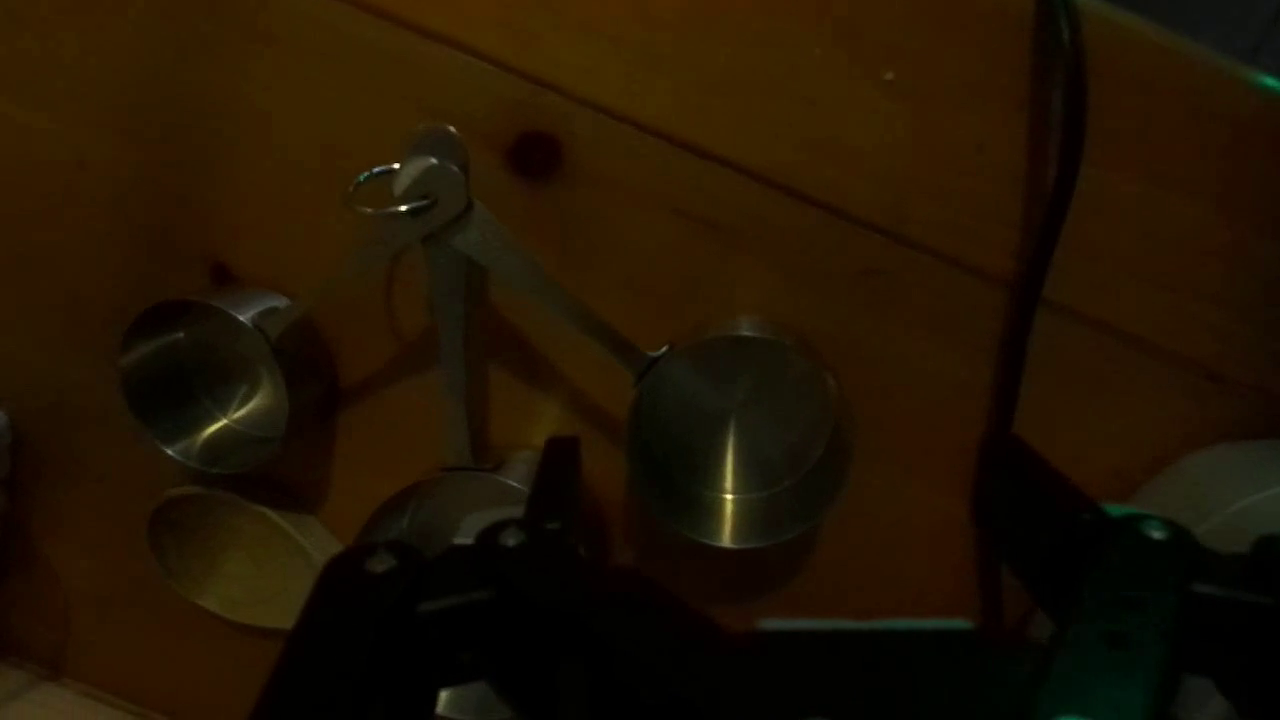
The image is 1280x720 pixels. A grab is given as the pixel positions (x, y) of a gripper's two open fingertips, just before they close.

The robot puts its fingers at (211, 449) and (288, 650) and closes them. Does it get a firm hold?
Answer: No

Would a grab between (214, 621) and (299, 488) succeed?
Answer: Yes

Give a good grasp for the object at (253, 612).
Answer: [[159, 583], [348, 522]]

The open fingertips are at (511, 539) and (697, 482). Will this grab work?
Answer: No

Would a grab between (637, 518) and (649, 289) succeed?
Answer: Yes

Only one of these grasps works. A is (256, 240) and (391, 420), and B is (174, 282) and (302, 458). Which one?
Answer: B

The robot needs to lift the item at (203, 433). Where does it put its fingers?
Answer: [[179, 263], [298, 473]]

